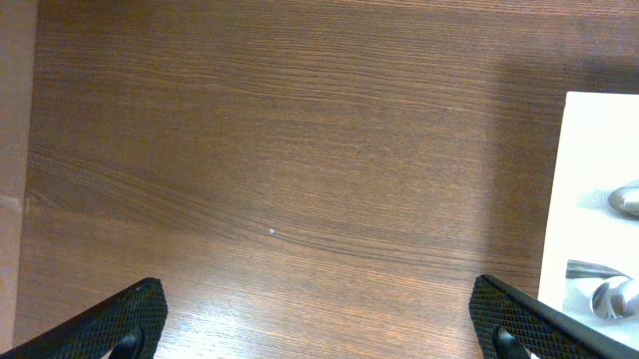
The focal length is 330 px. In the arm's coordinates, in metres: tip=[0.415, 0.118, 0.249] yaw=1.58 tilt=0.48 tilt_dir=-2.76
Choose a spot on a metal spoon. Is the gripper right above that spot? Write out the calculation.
Metal spoon: at (615, 297)
Spot straight below the gripper: (363, 210)
Offset right in the image ≈ 0.237 m
Offset up in the image ≈ -0.074 m
Image right, in the arm's axes = (cos(yaw), sin(yaw)) = (cos(1.58), sin(1.58)) = (-0.009, 1.000)
Image up, in the arm's axes = (-sin(yaw), cos(yaw)) = (-1.000, -0.009)
Move = offset right · image right + offset up · image up = 0.237 · (-0.009, 1.000) + (-0.074) · (-1.000, -0.009) = (0.072, 0.238) m
New position = tip + move = (0.415, 0.118) + (0.072, 0.238) = (0.487, 0.356) m
Distance to move = √(0.072² + 0.238²) = 0.249 m
Lined up (within 0.02 m)? 0.249 ≥ 0.02, so no
